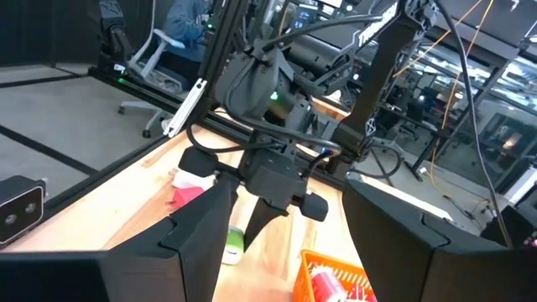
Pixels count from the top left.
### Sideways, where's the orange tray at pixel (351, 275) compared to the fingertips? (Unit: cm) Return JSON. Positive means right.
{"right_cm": 9.5}

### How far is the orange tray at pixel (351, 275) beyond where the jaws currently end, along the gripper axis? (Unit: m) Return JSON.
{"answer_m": 0.170}

